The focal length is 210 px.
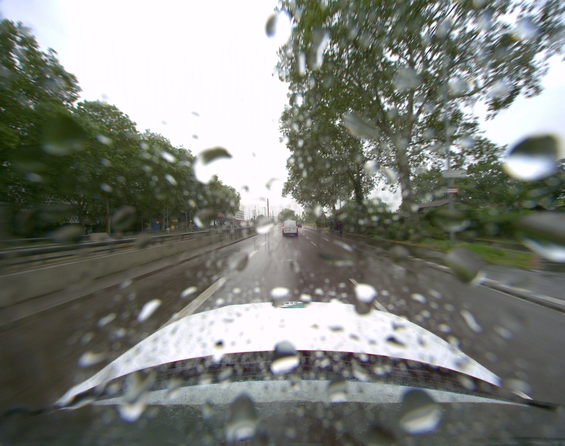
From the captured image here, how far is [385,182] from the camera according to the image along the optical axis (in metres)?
27.1

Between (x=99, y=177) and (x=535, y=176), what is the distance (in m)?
55.0

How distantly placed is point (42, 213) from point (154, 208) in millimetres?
18641

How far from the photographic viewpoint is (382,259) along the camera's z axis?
7.46 meters

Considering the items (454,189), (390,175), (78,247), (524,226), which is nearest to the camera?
(78,247)

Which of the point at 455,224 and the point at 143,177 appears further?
the point at 143,177

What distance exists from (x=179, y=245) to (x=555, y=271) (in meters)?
12.4

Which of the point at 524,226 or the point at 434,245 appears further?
the point at 524,226

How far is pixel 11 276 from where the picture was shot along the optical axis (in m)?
3.77

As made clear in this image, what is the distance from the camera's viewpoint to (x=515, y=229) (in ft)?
41.0

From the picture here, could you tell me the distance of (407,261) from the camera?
7.04 meters

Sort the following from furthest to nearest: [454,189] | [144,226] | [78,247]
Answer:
[144,226]
[454,189]
[78,247]

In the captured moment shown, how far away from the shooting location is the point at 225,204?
75.4 meters

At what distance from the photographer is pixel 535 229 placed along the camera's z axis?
37.5 ft

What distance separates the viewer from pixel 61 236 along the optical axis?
185 inches

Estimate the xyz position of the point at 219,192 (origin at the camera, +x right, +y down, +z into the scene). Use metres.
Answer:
(-20.78, -8.89, 65.43)

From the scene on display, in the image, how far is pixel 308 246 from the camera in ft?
39.0

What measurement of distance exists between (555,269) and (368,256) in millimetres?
4608

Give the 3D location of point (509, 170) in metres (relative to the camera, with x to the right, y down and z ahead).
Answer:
(54.07, -12.18, 51.29)

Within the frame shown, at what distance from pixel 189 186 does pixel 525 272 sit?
186 ft

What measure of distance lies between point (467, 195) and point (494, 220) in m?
49.8

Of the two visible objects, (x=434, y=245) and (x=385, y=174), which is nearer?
(x=434, y=245)

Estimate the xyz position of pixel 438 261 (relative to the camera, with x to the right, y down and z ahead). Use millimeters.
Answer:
(4810, 1251, 6700)
